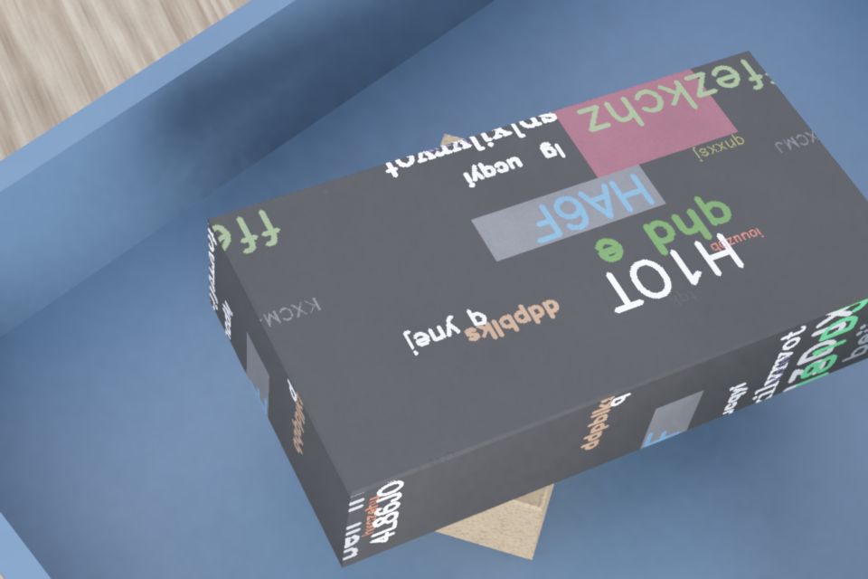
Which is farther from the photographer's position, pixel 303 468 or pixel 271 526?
pixel 271 526

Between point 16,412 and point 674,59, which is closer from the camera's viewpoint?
point 16,412

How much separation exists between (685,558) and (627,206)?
119 millimetres

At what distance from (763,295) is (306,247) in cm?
12.4

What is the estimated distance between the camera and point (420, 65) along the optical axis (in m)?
0.59

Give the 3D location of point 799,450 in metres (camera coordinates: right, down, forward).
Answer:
(0.117, 0.051, 0.519)

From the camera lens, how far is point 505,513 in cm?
47.2

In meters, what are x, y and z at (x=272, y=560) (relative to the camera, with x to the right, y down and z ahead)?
(-0.050, 0.083, 0.500)

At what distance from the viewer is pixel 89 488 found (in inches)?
20.07

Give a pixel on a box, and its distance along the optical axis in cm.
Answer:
(542, 298), 43.3 cm

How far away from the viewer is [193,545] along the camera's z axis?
0.50 meters

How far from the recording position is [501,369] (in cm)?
41.8

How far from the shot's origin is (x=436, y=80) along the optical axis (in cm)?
58.4

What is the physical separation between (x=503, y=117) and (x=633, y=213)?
13.4cm

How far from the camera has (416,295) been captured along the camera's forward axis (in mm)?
429

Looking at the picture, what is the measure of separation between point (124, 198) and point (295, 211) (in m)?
0.10

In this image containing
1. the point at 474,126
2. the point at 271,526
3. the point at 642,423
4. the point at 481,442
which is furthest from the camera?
the point at 474,126

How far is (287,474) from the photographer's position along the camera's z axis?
0.51 m
